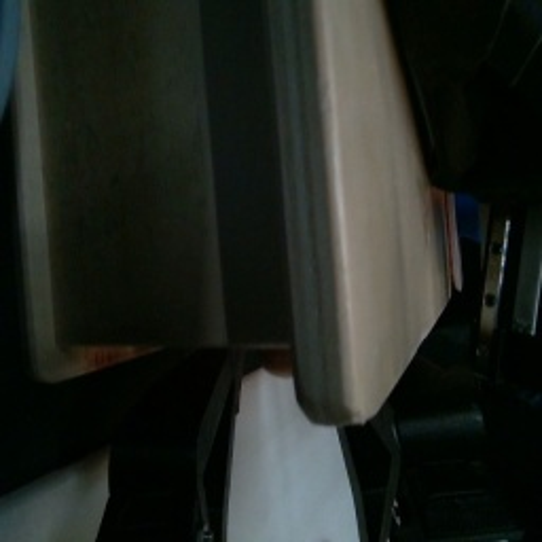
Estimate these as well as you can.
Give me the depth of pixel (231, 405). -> That's 11.8 cm.
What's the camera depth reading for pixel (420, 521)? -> Looks like 6.6 cm.
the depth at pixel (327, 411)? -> That's 4.7 cm.
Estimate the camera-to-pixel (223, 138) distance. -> Approximately 6.8 cm.
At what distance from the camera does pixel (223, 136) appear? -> Maybe 6.8 cm.
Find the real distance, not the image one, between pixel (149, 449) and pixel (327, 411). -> It comes to 4.5 cm.
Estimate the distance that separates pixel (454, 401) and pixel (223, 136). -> About 6.8 cm.
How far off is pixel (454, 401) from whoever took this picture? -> Roughly 7.5 cm from the viewpoint.
